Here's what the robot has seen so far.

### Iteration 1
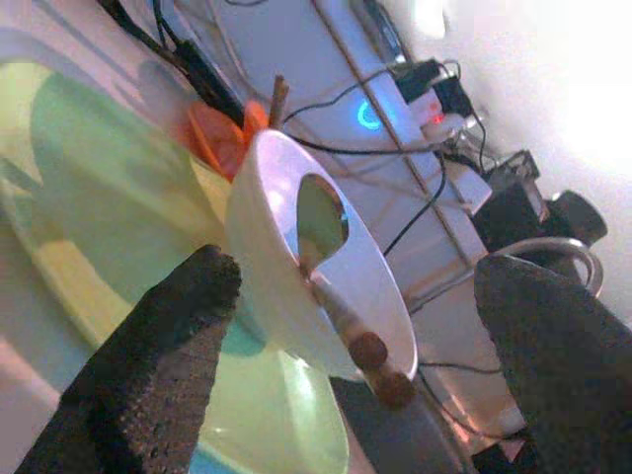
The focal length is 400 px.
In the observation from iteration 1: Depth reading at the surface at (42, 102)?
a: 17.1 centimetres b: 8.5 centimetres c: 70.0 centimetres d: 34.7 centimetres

a

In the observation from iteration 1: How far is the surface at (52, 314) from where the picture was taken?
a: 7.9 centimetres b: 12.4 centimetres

b


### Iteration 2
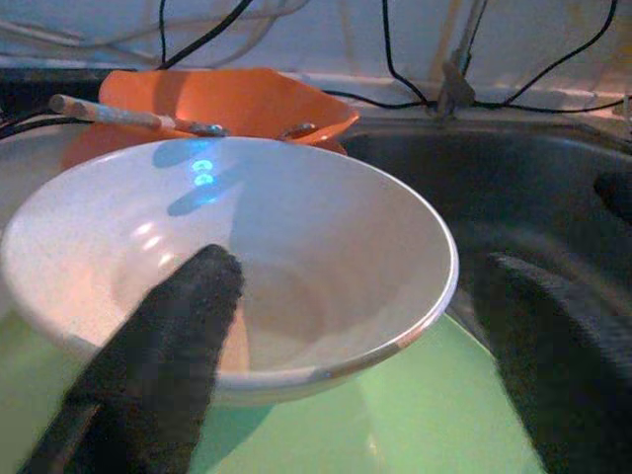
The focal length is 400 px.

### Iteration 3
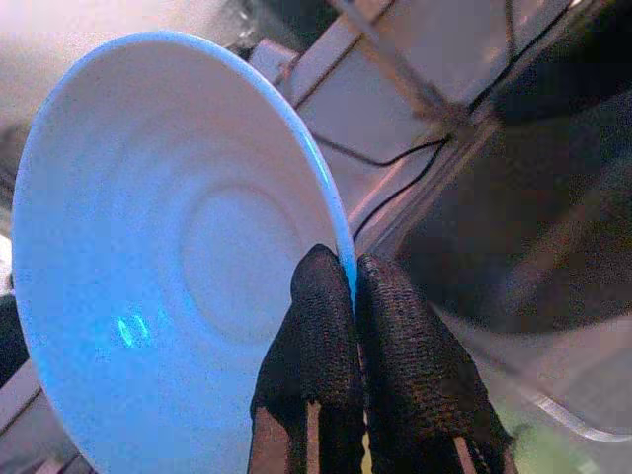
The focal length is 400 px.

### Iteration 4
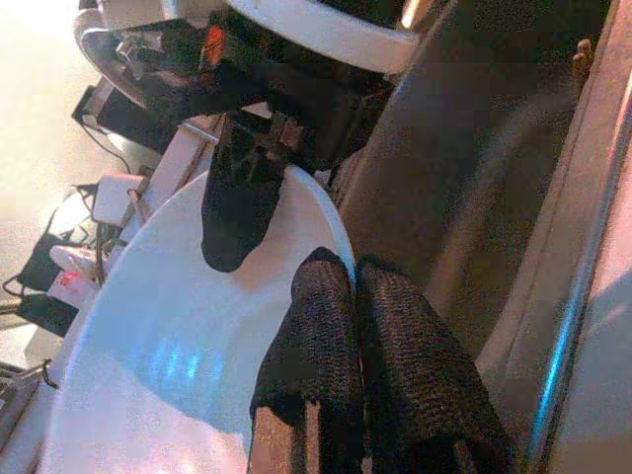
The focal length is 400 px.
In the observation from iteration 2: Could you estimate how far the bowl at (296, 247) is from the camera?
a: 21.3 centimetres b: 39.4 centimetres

a

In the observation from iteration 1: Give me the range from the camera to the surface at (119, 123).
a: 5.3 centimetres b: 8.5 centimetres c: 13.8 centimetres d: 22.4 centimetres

d

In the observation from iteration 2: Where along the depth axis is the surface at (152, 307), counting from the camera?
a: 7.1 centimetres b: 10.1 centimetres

a

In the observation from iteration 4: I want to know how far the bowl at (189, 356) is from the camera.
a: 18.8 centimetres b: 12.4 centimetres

a

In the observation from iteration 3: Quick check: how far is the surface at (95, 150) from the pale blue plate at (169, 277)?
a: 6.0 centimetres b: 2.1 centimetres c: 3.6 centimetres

a

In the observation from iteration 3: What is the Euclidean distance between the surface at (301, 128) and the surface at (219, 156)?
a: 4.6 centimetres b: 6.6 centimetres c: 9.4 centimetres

b

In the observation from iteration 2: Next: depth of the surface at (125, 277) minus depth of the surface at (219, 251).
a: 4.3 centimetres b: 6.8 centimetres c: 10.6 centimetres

b

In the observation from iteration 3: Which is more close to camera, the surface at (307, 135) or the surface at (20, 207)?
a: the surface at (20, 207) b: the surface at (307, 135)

b

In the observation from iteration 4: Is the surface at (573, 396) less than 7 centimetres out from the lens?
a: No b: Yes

a

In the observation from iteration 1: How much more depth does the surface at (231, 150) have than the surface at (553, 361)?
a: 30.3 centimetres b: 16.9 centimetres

a

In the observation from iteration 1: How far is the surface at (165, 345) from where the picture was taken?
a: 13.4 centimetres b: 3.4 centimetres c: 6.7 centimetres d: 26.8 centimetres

c

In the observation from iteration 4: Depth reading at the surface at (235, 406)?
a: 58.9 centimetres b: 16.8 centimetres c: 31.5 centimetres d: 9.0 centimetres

b

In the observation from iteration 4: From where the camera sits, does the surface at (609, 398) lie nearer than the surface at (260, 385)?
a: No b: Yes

a

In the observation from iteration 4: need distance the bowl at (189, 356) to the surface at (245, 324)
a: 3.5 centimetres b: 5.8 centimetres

a

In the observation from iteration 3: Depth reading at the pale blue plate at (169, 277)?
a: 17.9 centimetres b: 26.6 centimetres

a

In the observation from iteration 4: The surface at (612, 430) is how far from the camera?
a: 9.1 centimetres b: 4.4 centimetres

a

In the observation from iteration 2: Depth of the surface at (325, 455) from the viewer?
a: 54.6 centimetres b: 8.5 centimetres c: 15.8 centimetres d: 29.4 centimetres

c

